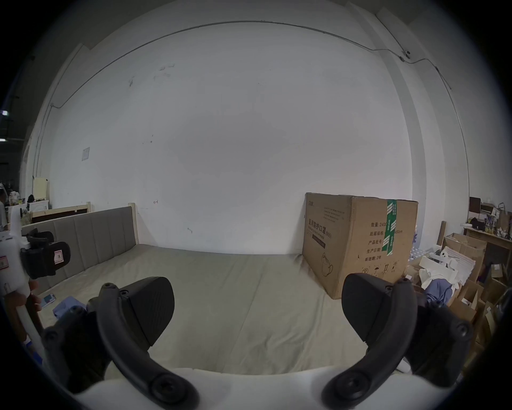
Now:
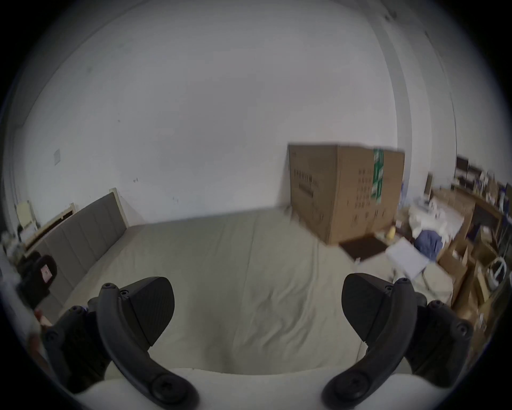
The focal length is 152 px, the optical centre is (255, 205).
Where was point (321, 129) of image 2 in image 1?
[339, 181]
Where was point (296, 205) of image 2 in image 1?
[307, 255]
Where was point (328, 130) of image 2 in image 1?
[346, 182]
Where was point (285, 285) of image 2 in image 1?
[284, 332]
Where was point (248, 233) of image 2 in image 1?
[255, 276]
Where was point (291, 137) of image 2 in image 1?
[310, 187]
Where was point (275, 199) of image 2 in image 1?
[288, 247]
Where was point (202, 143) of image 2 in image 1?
[225, 182]
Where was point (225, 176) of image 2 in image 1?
[241, 217]
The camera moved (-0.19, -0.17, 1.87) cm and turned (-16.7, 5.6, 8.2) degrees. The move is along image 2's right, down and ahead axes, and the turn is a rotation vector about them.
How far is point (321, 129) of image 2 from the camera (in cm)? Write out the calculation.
In image 1: (339, 181)
Lens distortion: too large to triangulate
Depth ≈ 105.2 cm
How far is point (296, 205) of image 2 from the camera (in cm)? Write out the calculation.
In image 1: (307, 255)
Lens distortion: small
Without the rotation = (307, 255) rotated by (16.7, -5.6, -8.2) degrees = (292, 202)
Shift in x = 292 - 296 = -4 px, too small to triangulate
Depth ≈ 110.5 cm
